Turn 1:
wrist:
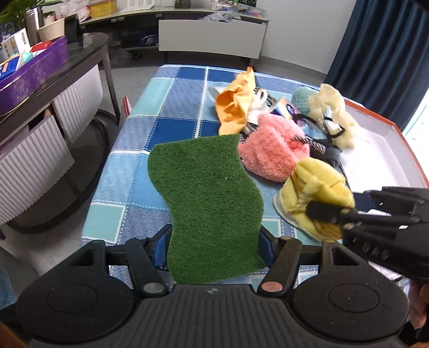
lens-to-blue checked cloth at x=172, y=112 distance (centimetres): 28.6
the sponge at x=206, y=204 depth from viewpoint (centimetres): 12.9
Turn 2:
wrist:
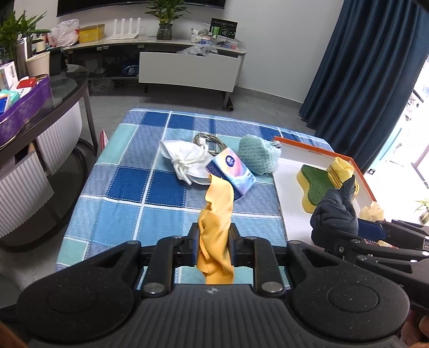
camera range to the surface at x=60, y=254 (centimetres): 19.6
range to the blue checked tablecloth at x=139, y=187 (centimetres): 30.1
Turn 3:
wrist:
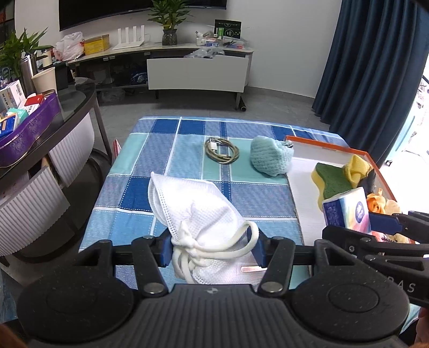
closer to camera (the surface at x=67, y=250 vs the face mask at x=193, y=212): face mask at x=193, y=212
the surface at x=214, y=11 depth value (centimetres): 108.0
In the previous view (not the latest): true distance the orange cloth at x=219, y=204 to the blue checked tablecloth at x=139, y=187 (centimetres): 19.3
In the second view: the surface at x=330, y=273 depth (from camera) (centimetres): 6.1
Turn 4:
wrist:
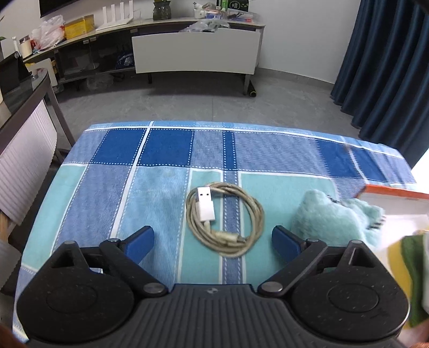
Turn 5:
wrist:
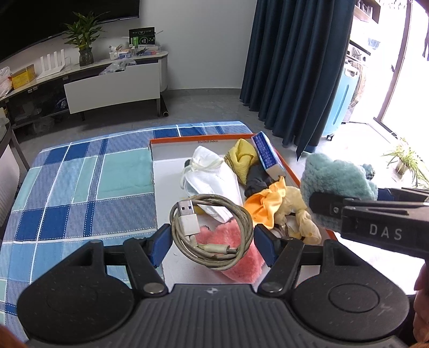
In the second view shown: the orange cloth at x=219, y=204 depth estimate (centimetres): 15.0
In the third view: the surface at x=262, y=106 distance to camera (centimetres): 148.5
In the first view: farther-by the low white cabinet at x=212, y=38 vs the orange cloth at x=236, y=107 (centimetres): 70.4
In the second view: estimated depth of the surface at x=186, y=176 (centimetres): 30.8
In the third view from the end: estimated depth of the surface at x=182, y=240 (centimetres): 11.7
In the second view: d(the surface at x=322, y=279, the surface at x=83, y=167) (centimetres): 94.7
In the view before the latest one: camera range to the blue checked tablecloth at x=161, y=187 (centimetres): 19.3
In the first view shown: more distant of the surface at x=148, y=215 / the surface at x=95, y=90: surface at x=95, y=90
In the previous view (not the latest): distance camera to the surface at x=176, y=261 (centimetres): 14.9
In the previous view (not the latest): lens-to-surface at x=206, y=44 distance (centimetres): 77.5
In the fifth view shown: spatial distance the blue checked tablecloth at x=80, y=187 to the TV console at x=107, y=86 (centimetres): 94.5
